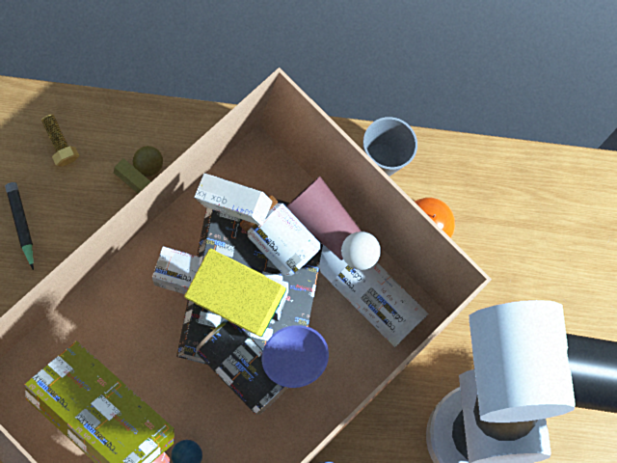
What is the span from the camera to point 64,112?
112.03 inches

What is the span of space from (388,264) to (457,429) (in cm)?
26.8

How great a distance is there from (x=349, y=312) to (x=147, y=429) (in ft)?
1.382

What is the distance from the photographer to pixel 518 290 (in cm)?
287.5

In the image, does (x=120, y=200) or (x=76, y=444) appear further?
(x=120, y=200)

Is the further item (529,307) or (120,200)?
(120,200)

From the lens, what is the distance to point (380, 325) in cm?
278.0

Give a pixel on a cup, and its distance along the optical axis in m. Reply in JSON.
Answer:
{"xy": [390, 144], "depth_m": 2.893}

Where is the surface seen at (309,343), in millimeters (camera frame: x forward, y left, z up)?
(2636, -2, -148)

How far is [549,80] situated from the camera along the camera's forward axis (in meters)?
3.376

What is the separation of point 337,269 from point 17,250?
0.445m

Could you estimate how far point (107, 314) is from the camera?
2.772 metres

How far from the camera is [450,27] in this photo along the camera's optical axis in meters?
3.188

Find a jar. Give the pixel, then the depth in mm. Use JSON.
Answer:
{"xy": [282, 238], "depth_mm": 2674}

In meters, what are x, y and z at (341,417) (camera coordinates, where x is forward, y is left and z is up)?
(2.782, -0.046, -0.258)

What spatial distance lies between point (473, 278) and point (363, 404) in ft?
0.795

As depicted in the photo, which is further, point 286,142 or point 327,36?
point 327,36

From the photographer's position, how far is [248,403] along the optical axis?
8.624ft

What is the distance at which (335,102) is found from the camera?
355.6 cm
